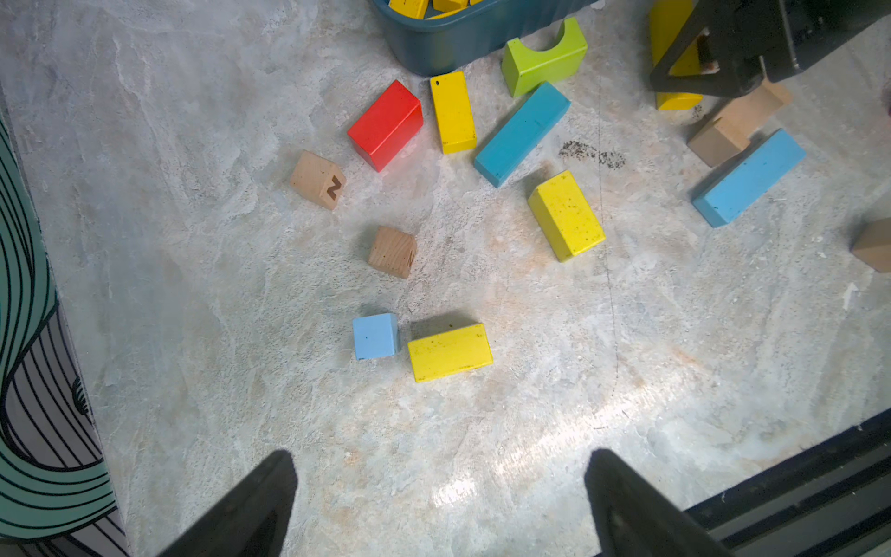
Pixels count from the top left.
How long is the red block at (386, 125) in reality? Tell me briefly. I'd guess 6.1 centimetres.
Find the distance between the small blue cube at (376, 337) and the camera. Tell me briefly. About 23.0 centimetres.
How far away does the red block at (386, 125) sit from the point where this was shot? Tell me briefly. Looks like 24.7 centimetres.
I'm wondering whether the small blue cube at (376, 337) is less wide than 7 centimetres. yep
